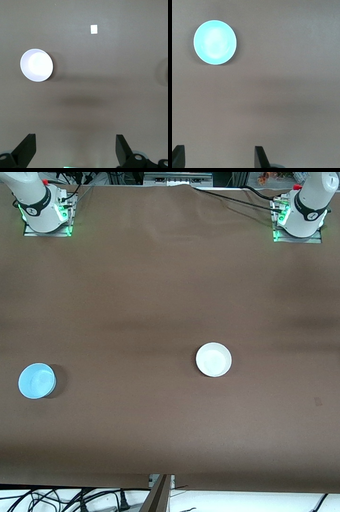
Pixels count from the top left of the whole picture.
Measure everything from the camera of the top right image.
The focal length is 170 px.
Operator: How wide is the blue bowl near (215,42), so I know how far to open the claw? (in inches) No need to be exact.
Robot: 5 inches.
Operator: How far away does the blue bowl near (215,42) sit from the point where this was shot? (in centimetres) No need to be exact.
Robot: 50 centimetres.
